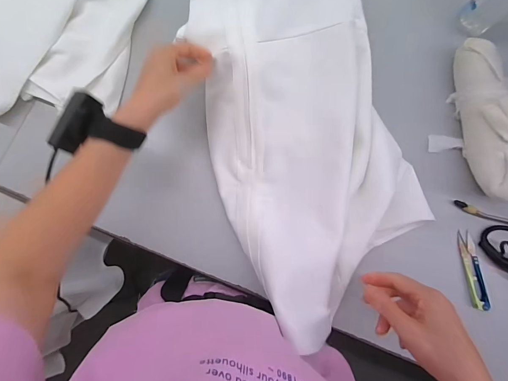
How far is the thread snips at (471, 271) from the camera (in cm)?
42.6
